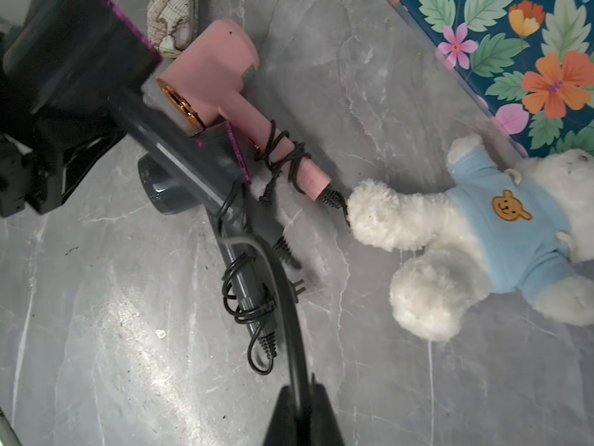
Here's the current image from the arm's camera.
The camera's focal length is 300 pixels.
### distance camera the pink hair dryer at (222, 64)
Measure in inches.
14.0 in.

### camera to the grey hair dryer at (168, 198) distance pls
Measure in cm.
33.4 cm.

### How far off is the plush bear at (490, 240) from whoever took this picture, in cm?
31.0 cm.

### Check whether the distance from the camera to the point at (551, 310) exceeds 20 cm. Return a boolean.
True

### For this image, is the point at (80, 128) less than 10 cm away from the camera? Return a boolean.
False

